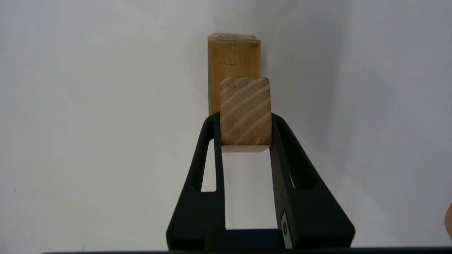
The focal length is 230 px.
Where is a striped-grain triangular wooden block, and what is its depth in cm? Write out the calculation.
Pixel: (245, 111)
Edge pixels: (245, 76), (245, 147)
Size in the image = 147 − 76 = 71 px
Physical size ≈ 3.4 cm
Depth = focal length × physical size / size in the image = 230 × 3.4 / 71 = 11.0 cm
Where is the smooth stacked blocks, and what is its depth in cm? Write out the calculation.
Pixel: (233, 60)
Edge pixels: (208, 74), (259, 74)
Size in the image = 259 − 208 = 51 px
Physical size ≈ 3.0 cm
Depth = focal length × physical size / size in the image = 230 × 3.0 / 51 = 13.5 cm
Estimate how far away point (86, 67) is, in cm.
18.3
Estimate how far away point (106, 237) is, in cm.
28.8
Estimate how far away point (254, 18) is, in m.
0.156
